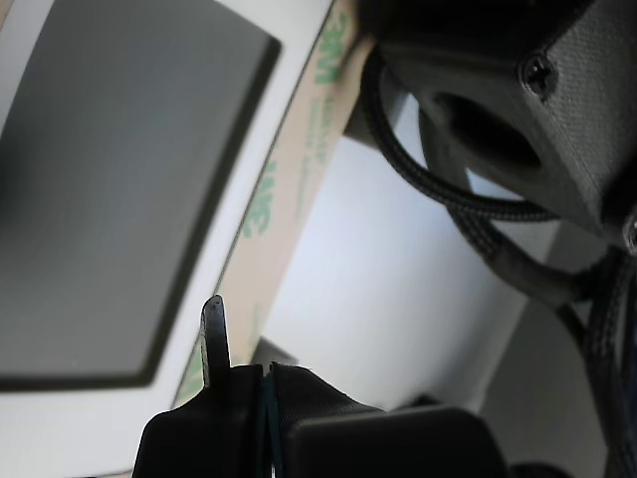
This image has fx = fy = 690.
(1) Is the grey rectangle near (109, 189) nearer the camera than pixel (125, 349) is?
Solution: yes
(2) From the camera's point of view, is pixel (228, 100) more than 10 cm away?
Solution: yes
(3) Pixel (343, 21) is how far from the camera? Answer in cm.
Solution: 20.4
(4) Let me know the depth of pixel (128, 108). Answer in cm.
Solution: 15.1
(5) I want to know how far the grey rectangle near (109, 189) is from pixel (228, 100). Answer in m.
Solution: 0.042
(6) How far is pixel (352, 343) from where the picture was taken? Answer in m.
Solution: 0.320
